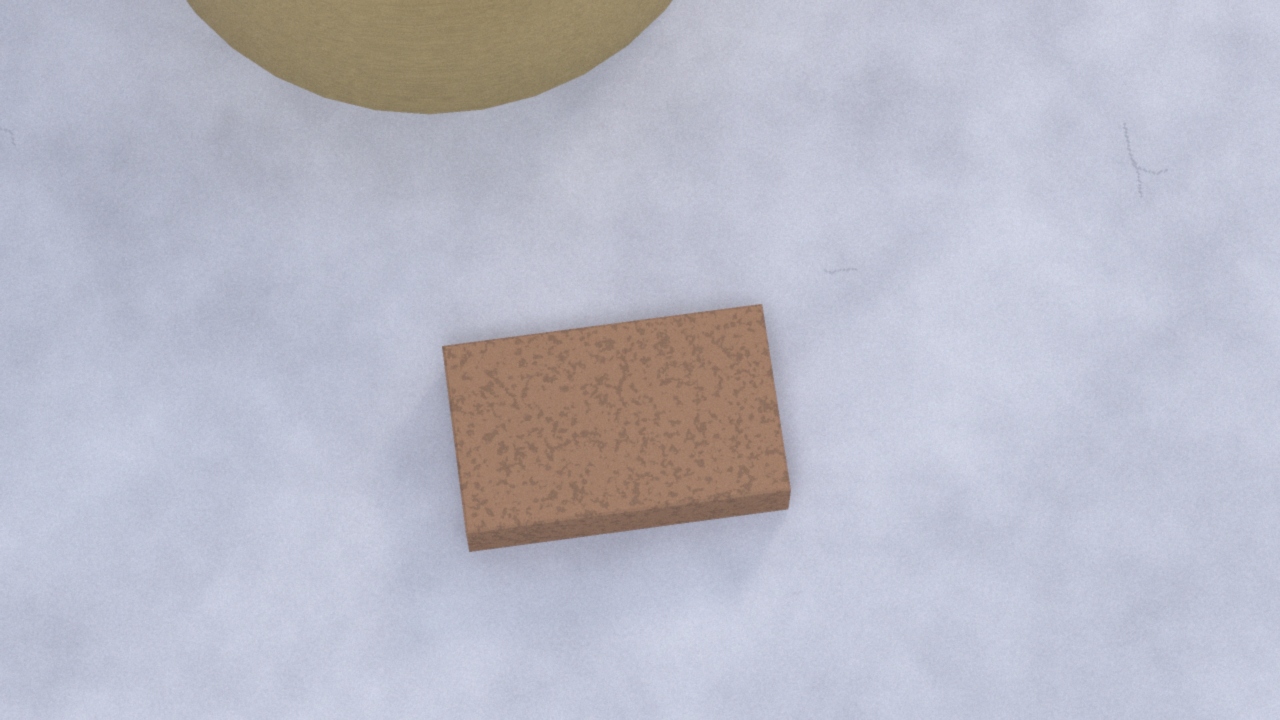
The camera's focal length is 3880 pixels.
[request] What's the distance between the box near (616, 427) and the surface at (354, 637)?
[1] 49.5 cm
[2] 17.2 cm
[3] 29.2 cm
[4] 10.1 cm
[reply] 4
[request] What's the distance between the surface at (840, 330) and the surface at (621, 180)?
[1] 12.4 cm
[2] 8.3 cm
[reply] 2
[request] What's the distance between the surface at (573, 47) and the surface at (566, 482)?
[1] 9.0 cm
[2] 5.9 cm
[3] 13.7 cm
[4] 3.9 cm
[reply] 3
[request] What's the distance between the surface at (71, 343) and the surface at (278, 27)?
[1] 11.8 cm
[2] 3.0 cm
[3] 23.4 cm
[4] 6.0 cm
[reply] 1
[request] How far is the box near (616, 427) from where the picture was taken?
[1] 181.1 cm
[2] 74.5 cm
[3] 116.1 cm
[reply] 3
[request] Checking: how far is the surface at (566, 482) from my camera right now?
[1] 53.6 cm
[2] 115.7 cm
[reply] 2
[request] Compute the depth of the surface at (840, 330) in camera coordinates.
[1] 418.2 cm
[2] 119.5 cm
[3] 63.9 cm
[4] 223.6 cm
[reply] 2
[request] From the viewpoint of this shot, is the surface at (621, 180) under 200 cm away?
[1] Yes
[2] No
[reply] 1
